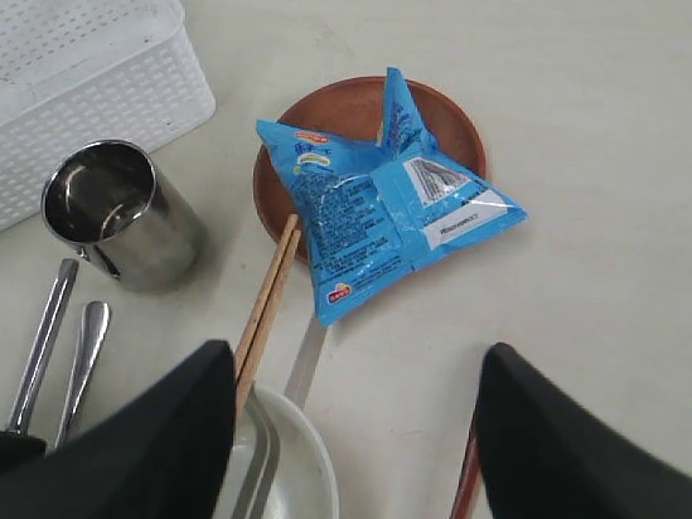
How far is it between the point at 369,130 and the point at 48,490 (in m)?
0.375

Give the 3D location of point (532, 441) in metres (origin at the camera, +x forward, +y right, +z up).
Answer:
(0.091, 0.027, -0.026)

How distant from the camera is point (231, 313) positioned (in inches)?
15.36

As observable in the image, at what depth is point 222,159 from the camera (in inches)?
17.26

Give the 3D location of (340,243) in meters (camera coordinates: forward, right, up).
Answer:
(0.342, -0.003, 0.009)

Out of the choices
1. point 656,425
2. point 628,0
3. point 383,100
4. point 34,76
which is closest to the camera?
point 656,425

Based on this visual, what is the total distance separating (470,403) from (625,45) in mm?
267

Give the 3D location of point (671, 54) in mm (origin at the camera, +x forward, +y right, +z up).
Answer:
(415, 217, 137)

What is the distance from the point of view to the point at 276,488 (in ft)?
1.117

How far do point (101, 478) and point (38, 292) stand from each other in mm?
390

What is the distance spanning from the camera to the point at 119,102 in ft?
1.290

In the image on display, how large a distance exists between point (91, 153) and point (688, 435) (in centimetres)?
35.1

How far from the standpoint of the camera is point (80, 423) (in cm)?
37.7

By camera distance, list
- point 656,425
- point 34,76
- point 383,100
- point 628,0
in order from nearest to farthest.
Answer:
point 656,425
point 383,100
point 628,0
point 34,76

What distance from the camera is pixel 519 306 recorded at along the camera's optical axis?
1.193ft

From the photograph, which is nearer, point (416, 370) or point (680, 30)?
point (416, 370)

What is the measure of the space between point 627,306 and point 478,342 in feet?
0.279

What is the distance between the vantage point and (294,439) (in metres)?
0.325

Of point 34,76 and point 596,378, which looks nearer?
point 596,378

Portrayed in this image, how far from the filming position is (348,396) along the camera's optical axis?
35.9cm

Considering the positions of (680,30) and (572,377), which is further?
(680,30)

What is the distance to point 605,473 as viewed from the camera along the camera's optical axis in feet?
0.247

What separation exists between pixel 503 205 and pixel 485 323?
6.9cm
